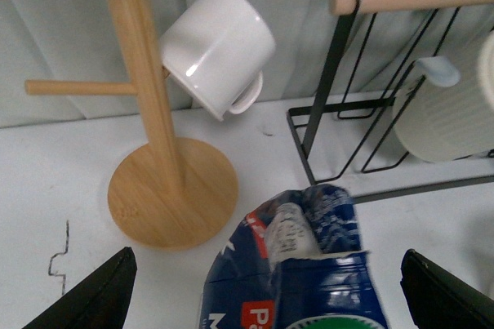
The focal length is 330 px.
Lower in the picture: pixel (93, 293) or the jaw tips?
pixel (93, 293)
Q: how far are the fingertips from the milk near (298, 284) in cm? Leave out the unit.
2.7
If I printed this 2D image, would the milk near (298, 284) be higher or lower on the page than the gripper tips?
lower
